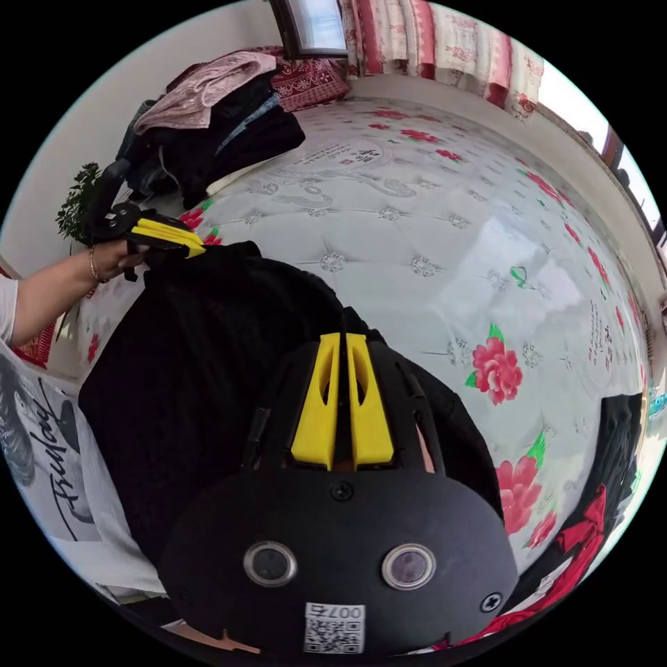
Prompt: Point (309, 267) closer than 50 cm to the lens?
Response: yes

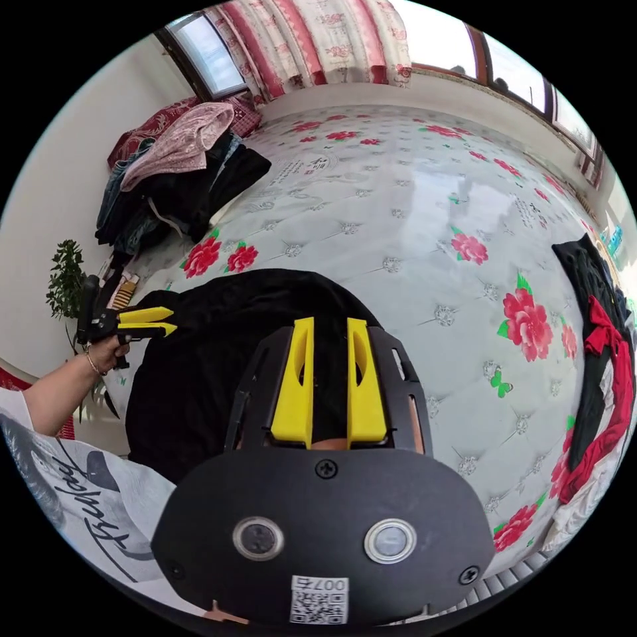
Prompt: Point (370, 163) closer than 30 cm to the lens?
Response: no

